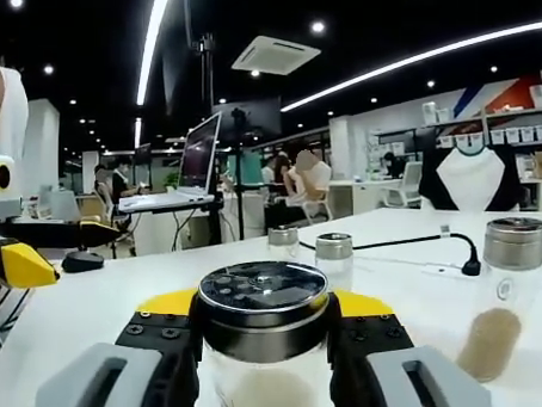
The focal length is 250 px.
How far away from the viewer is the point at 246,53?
8.819ft

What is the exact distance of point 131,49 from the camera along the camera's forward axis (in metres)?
2.437

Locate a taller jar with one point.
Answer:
(504, 294)

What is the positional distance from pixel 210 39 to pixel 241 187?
3.995 feet

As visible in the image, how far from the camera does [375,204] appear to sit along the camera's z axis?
3.192 m

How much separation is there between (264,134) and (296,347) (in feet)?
6.660

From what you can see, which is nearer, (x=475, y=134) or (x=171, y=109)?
(x=171, y=109)

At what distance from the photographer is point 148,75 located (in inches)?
125.97

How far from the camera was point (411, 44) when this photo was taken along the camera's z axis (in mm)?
2820

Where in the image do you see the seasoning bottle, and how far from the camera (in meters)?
(265, 370), 0.087 meters

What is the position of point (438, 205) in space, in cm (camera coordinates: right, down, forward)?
(67.0, 2.5, 84.8)

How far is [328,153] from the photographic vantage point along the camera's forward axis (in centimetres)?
590.0

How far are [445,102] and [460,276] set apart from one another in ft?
17.731

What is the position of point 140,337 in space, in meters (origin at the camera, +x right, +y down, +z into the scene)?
(-0.041, 0.044, 0.064)

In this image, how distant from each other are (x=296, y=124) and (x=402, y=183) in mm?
3572

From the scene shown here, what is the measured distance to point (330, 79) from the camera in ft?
14.065

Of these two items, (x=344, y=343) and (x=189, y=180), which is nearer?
(x=344, y=343)

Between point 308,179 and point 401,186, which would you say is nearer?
point 308,179

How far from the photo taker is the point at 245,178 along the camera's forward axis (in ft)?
6.422
